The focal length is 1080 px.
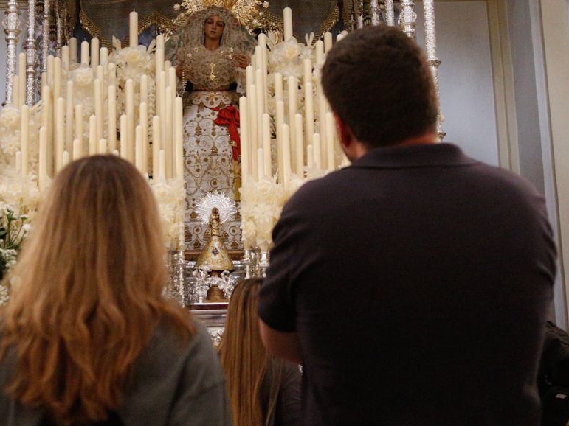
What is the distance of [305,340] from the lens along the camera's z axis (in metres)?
2.06

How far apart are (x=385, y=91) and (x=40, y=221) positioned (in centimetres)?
71

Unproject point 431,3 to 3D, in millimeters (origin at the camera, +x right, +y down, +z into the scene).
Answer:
(838, -1199, 6190)

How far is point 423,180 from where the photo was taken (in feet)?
6.67

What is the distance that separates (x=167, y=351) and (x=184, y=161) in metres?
5.84

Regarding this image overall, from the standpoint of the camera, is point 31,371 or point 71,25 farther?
point 71,25

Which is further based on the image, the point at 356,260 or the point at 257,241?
the point at 257,241

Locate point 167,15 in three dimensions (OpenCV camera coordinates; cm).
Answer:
(-108, -184, 995)

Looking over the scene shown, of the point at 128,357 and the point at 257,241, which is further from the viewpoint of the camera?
the point at 257,241

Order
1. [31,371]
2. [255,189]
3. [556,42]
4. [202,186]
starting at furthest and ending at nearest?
[556,42] → [202,186] → [255,189] → [31,371]

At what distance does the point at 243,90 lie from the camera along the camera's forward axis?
312 inches

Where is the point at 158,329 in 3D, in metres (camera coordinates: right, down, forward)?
(-0.23, 0.21, 1.95)

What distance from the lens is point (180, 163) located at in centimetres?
600

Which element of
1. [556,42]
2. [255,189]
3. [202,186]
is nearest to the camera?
[255,189]

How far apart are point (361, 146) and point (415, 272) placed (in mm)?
328

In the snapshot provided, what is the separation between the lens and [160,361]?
1.93 m

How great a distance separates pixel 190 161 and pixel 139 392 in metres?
5.80

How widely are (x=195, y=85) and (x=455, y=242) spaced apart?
243 inches

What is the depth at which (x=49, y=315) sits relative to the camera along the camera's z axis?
6.20ft

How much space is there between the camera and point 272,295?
2091 millimetres

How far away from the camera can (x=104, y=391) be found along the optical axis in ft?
6.11

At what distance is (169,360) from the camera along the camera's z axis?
1936 mm

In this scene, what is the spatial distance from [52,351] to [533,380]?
0.90m
